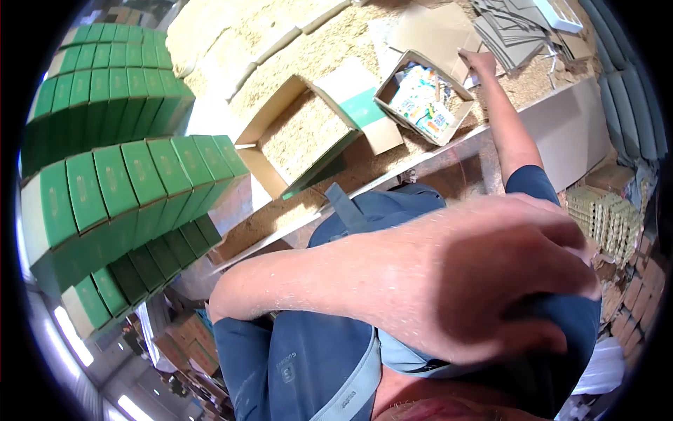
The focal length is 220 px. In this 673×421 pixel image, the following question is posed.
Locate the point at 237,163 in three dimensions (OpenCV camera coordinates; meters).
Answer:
(-0.371, -0.153, 0.662)

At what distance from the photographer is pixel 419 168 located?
4.171 feet

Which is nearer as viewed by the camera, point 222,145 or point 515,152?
point 515,152

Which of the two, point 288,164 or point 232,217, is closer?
point 288,164

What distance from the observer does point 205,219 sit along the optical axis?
78.8cm

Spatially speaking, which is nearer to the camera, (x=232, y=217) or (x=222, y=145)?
(x=222, y=145)

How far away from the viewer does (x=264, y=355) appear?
18.7 cm

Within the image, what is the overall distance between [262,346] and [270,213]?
797mm

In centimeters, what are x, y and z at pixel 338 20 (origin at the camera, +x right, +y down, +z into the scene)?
(-2.2, -57.2, 47.2)

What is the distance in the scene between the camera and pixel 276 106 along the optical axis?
18.80 inches

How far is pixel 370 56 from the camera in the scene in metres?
0.498

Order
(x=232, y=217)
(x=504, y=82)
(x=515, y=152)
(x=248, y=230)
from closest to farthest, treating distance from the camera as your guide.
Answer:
(x=515, y=152) < (x=504, y=82) < (x=232, y=217) < (x=248, y=230)

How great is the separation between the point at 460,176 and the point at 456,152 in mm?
168

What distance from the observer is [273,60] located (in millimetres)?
549

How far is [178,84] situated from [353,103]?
74.5 cm

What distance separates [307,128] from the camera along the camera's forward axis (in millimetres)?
536

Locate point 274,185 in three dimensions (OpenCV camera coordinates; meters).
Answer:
(-0.188, -0.060, 0.545)

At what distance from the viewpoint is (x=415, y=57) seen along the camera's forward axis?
443 millimetres

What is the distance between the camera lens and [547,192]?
191 millimetres

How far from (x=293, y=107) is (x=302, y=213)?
459 mm

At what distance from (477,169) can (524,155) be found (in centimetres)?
112.9

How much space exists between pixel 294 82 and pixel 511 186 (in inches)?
19.17

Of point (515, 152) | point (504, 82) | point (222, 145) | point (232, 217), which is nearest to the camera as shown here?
point (515, 152)
